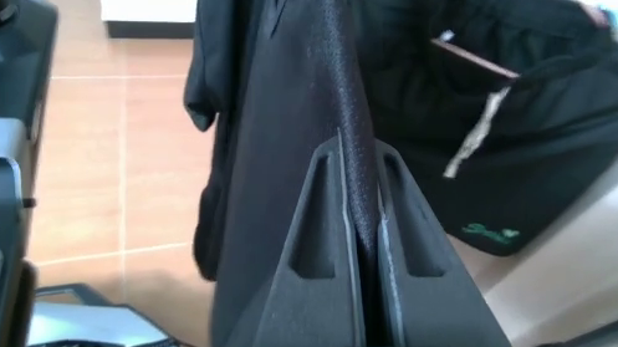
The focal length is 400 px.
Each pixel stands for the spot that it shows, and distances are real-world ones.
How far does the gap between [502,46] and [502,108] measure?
8.2 cm

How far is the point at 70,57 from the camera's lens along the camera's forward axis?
169.7 centimetres

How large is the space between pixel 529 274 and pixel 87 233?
124.0cm

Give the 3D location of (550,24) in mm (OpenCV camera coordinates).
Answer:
(296, -183, 473)

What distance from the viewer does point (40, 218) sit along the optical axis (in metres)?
1.27

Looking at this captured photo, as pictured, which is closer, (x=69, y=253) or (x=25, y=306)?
(x=25, y=306)

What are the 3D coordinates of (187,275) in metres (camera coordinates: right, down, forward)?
(-0.379, 0.319, 1.267)

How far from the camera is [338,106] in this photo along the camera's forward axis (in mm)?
120

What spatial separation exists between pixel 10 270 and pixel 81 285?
0.71 m

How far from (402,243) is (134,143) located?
5.184ft

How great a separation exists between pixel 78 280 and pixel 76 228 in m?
0.18

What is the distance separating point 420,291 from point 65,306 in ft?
3.43

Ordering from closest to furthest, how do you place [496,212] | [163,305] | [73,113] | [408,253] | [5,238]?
[408,253] → [5,238] → [496,212] → [163,305] → [73,113]

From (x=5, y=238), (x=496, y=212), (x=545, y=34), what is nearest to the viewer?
(x=5, y=238)

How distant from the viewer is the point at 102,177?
1.41 m

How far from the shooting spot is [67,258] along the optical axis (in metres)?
1.22

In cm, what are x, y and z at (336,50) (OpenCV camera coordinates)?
(0.9, -3.9, 12.6)

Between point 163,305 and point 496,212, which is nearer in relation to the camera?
point 496,212

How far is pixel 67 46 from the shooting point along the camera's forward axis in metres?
1.73

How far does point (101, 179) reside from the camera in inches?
55.13

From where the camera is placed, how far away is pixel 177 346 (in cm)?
89.9

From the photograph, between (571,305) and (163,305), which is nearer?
(571,305)

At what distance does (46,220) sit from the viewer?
50.39 inches
